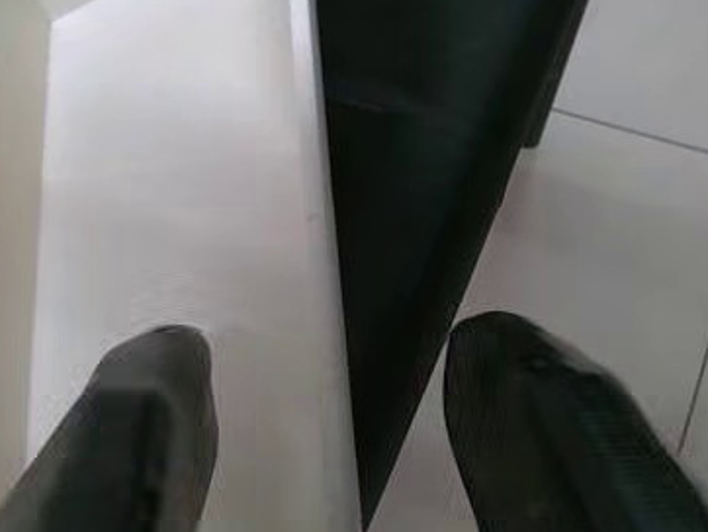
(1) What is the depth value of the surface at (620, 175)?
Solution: 0.934 metres
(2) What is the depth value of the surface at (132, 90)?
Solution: 0.174 metres
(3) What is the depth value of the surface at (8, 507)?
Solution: 0.064 metres
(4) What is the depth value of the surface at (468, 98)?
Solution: 0.179 metres
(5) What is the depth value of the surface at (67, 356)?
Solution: 0.145 metres
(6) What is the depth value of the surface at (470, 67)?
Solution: 0.183 metres
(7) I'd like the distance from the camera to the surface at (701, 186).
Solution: 0.921 metres
